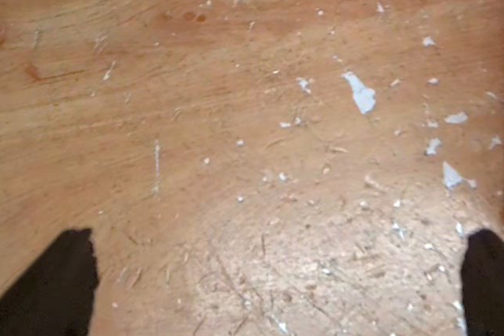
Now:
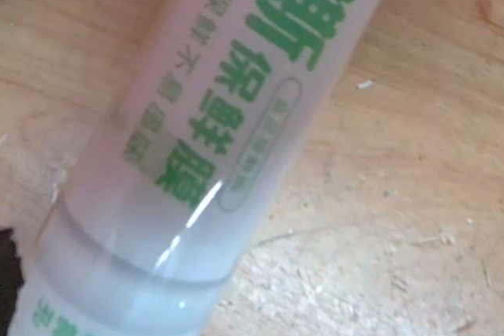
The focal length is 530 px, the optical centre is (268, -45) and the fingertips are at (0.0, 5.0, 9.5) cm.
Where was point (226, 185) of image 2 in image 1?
out of view
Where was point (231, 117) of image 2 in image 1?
out of view
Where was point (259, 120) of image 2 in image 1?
out of view
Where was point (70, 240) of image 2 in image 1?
out of view
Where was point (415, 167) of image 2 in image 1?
[45, 202]
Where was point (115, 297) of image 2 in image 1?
out of view
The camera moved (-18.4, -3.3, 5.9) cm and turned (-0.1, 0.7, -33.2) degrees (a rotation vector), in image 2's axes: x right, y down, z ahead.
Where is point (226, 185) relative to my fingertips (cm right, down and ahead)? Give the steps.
Same point in image 1: out of view, so can't triangulate
Depth by eye ≈ 11.7 cm
Right of the camera ≈ -0.9 cm
Down from the camera ≈ 4.8 cm
From the fingertips = (right, down, depth) - fingertips = (-0.9, 4.8, 11.7) - (0.0, 5.0, 9.5) = (-0.9, -0.2, 2.2) cm
If I closed now, would that point be between the fingertips? no
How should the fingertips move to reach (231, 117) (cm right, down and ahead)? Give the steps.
Same point in image 1: out of view, so can't triangulate
Depth by eye ≈ 11.7 cm
Right of the camera ≈ -0.8 cm
Down from the camera ≈ 3.3 cm
From the fingertips = (right, down, depth) - fingertips = (-0.8, 3.3, 11.7) - (0.0, 5.0, 9.5) = (-0.8, -1.7, 2.2) cm
If I closed now, would that point be between the fingertips? no
